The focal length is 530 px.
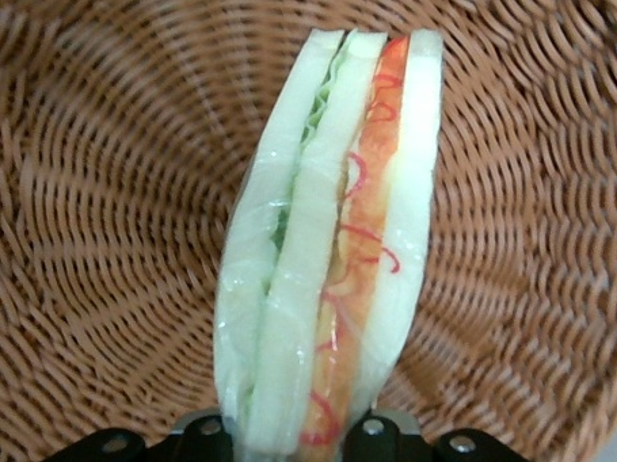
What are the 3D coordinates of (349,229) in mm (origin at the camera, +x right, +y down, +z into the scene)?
(11, 0, 138)

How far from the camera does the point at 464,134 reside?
0.663 feet

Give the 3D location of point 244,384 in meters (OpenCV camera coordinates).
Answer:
(-0.015, 0.036, 0.124)

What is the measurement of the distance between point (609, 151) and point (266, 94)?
0.422 ft

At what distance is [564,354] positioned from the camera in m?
0.206

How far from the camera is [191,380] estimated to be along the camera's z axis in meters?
0.240

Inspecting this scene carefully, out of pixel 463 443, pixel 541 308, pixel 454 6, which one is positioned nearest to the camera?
pixel 463 443

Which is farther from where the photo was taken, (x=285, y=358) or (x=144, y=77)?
(x=144, y=77)

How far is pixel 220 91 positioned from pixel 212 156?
2.6 centimetres

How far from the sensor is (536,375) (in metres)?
0.214

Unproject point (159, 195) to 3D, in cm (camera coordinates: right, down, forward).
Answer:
(-6.0, -1.4, 21.7)

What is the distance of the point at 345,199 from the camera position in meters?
0.141

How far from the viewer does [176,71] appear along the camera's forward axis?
205mm

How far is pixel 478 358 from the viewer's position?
0.761ft

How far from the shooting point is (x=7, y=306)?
0.223 metres

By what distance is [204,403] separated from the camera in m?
0.242

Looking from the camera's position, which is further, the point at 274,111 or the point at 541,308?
the point at 541,308

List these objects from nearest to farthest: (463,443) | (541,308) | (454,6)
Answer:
(463,443)
(454,6)
(541,308)

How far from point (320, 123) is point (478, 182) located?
3.36 inches

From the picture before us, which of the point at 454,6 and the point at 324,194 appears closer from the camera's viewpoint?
the point at 324,194

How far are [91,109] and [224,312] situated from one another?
4.72 inches

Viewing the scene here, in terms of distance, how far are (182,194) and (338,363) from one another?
0.387 feet

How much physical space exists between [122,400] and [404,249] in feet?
0.548
